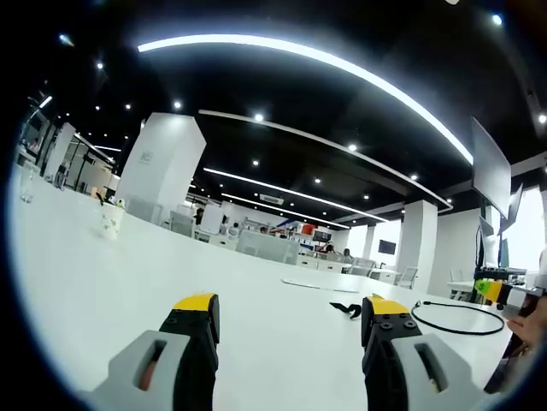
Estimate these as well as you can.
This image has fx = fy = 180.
Depth to the surface at <297, 327>, please. Roughly 0.23 metres
Which is further off, the surface at <178, 210> or the surface at <190, 253>? The surface at <178, 210>
Estimate the camera's range to the surface at <352, 220>. Roughly 5.68 metres
Find the distance between the surface at <434, 271> and the camera. Roughly 3.69 metres
distance from camera to the surface at <229, 95>? Roughly 2.43 metres
How far away does the surface at <164, 181> sit from the point where this was shot? Roughly 2.33 metres
